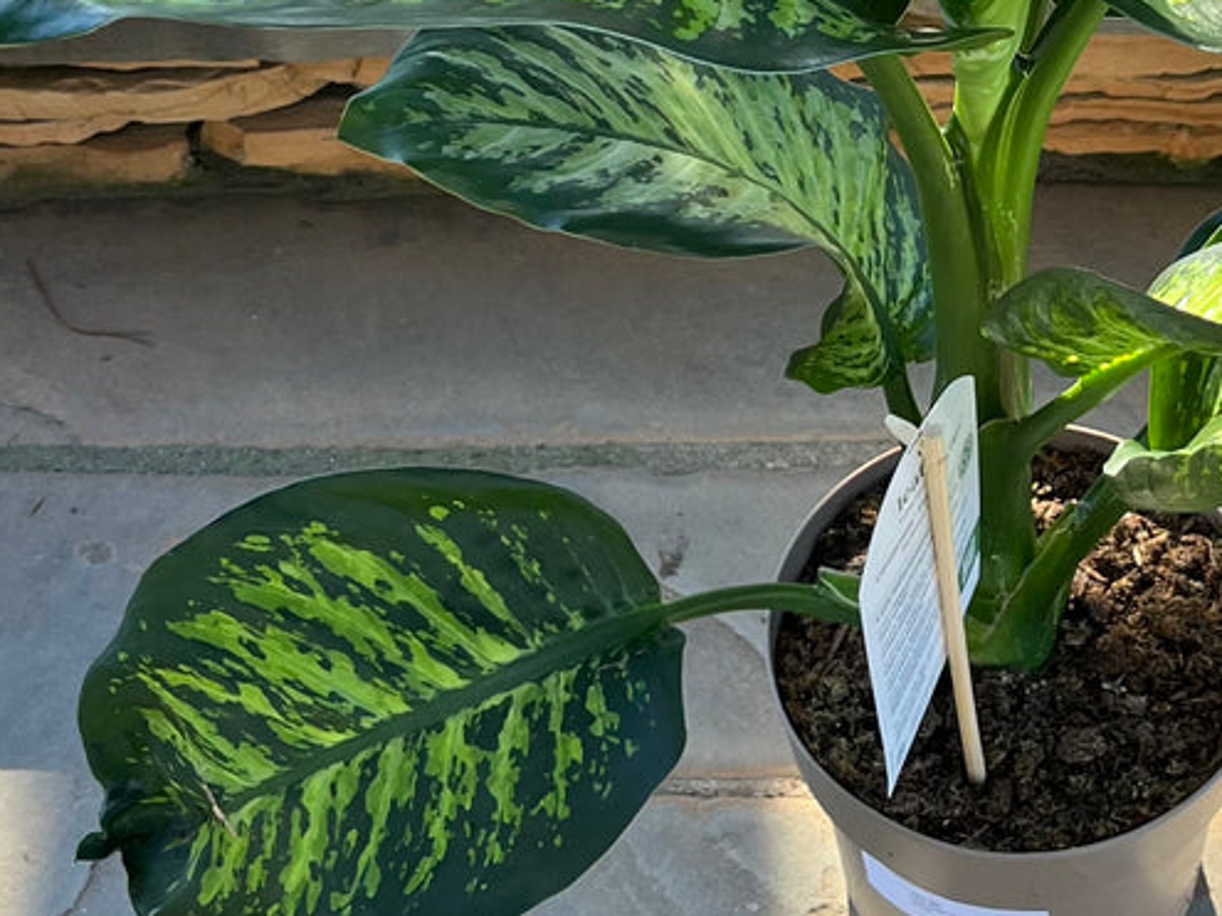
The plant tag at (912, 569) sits 1080 millimeters from the camera.
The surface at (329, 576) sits 1120 millimeters from the camera.
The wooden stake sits 1107 millimeters from the camera.
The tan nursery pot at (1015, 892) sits 1229 millimeters from the camera.
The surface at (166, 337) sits 1613 millimeters from the camera.
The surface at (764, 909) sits 1408 millimeters from the camera.
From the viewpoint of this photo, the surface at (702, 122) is 1113 millimeters away.
